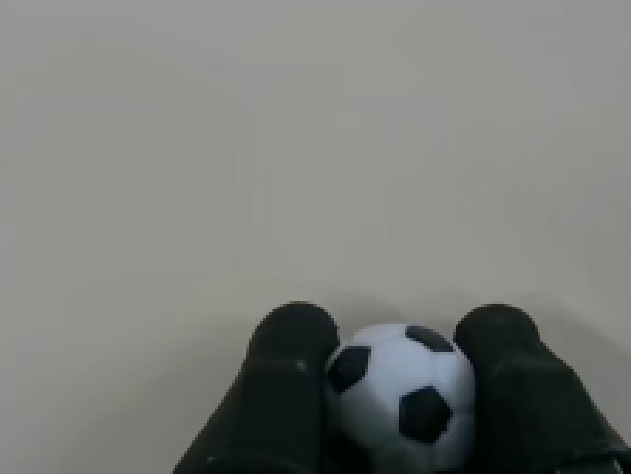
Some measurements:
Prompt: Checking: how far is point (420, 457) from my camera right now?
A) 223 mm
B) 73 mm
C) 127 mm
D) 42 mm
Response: B

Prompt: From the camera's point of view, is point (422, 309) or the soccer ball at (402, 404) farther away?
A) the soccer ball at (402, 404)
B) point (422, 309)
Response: B

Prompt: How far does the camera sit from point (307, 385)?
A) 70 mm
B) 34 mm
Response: A

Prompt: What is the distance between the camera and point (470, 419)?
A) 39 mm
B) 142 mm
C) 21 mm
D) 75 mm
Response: D

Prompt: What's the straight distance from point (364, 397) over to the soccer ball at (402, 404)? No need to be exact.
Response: 4 mm

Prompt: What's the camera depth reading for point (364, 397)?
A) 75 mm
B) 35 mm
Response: A

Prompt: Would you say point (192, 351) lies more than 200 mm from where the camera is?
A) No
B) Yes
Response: A

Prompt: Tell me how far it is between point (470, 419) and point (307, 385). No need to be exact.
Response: 20 mm

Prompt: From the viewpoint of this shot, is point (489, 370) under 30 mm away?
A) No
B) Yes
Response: A

